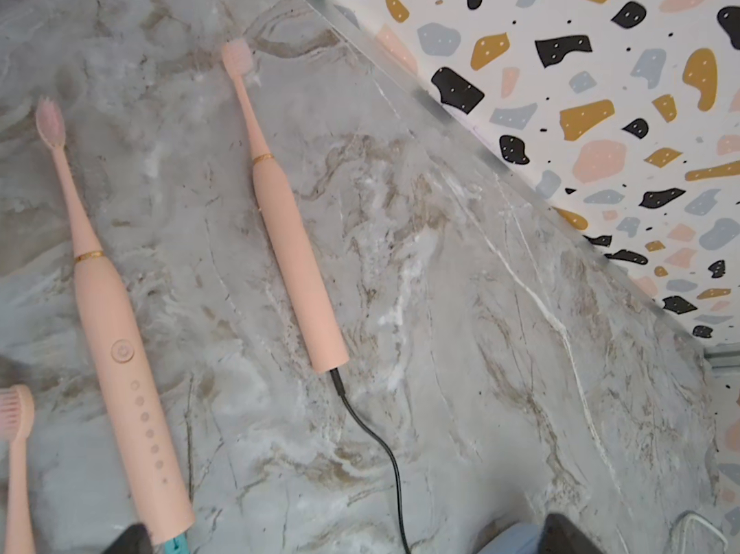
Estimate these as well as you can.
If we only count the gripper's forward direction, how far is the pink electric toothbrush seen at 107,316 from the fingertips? approximately 0.132 m
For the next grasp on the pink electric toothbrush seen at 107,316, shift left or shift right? left
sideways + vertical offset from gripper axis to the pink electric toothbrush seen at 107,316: 0.113 m to the left and 0.027 m down
